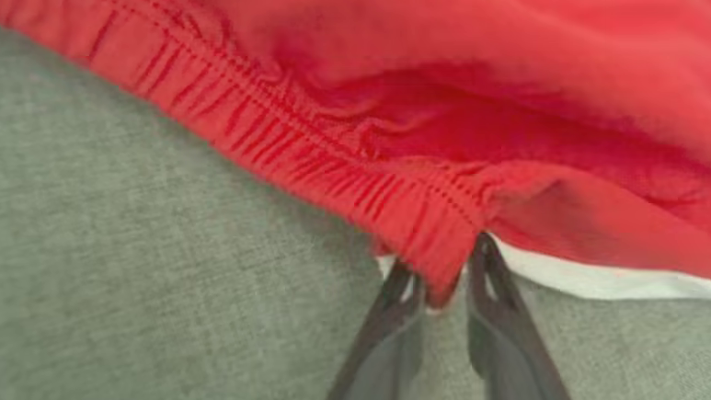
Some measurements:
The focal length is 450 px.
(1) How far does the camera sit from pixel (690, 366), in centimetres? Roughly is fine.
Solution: 12 cm
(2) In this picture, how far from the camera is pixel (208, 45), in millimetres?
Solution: 104 mm
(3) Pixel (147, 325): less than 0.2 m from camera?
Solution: yes
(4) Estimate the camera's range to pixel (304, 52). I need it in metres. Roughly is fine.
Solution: 0.10 m
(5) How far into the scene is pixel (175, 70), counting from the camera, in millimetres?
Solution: 102 mm
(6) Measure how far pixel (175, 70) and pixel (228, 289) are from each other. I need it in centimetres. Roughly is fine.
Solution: 5 cm
